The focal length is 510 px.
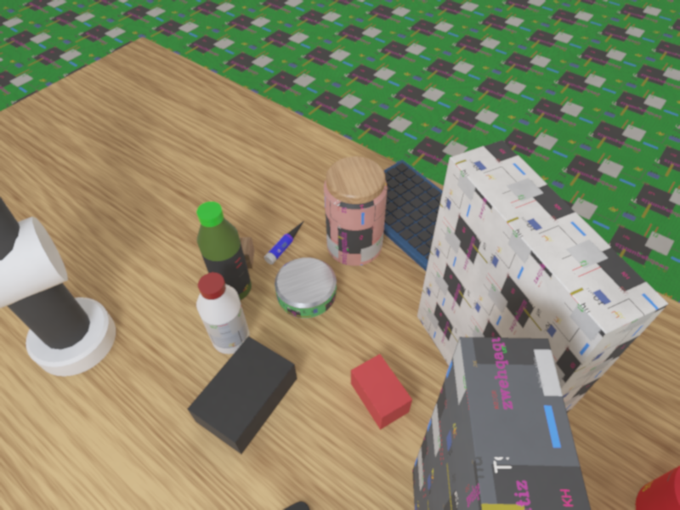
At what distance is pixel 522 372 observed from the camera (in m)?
0.314

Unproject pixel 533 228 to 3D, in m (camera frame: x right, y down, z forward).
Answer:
(0.160, -0.022, 0.420)

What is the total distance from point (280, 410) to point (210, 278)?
184 millimetres

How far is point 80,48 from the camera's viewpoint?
238.8 cm

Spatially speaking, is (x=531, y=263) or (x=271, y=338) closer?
(x=531, y=263)

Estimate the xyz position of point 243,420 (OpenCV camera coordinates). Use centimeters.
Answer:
(-10.8, 18.6, 57.1)

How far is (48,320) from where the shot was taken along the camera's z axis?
591mm

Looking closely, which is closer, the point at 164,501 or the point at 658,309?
the point at 658,309

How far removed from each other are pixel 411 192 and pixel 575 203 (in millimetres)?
1141

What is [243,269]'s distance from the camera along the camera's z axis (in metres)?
0.686

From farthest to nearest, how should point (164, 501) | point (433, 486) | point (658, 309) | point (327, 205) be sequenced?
point (327, 205), point (164, 501), point (433, 486), point (658, 309)

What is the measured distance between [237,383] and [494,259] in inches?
12.93

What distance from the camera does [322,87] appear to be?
2.166m

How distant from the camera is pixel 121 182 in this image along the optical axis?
2.863ft

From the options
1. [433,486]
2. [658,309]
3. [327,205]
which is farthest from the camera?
[327,205]

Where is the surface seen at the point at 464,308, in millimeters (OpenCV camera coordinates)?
(136, 59, 556)

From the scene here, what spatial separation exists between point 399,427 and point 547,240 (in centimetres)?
31.0

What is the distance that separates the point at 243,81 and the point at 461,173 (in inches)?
76.38

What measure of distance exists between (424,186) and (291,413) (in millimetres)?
421

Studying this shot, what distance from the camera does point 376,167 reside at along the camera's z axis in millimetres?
672

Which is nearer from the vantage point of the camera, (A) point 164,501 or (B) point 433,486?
(B) point 433,486

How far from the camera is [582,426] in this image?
23.86 inches

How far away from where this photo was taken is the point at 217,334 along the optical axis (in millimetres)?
630
